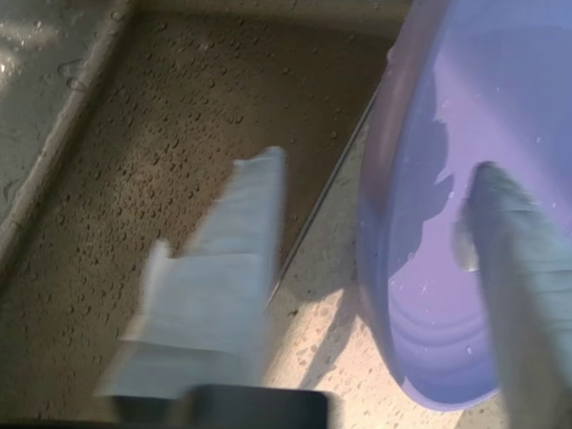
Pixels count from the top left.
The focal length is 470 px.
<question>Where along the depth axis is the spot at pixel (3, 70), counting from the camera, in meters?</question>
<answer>approx. 0.282 m</answer>
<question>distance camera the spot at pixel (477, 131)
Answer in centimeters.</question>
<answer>approx. 13.7 cm</answer>
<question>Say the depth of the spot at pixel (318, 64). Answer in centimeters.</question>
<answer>approx. 17.5 cm</answer>
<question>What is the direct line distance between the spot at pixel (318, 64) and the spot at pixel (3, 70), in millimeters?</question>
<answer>approx. 208 mm</answer>
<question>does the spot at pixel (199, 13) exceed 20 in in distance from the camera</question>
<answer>nope</answer>
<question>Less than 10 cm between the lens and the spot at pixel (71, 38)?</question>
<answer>nope</answer>
